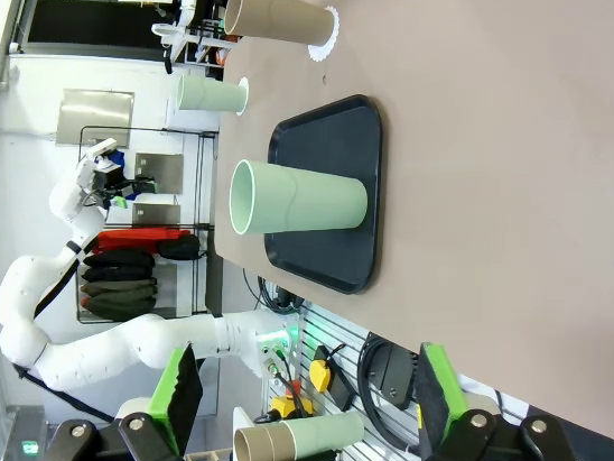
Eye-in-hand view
The camera is separated from the spot at <462, 229> by 37.8 cm.
Relative to the camera, the spot at <1, 110> sits at a depth of 327.4 cm.
For the spot at <333, 199> versus the spot at <473, 75>, closer to the camera is the spot at <473, 75>.
